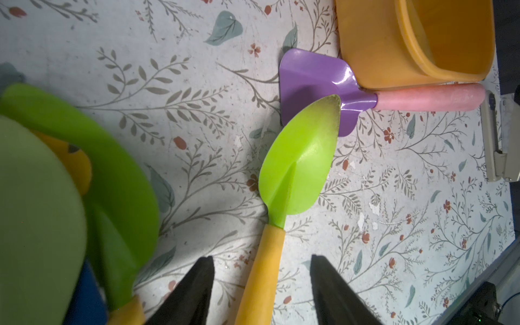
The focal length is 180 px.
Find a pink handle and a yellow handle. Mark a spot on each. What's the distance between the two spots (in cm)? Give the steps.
Pink handle: at (461, 96), depth ≈ 16.8 cm
Yellow handle: at (257, 304), depth ≈ 11.8 cm
Difference across the image ≈ 23.6 cm
Depth difference = 16.8 - 11.8 = 5.0 cm
Total distance = √(difference across the image² + depth difference²) = √(23.6² + 5.0²) = 24.1 cm
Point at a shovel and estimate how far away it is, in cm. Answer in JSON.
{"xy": [315, 76], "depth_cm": 16.9}
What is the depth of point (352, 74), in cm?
18.0
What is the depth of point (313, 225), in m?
0.169
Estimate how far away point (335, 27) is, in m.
0.184
